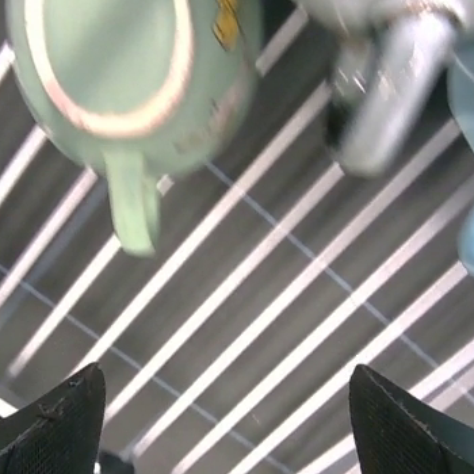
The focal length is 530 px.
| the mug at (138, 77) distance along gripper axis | 2.2 in |
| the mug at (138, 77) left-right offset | Left by 0.9 in |
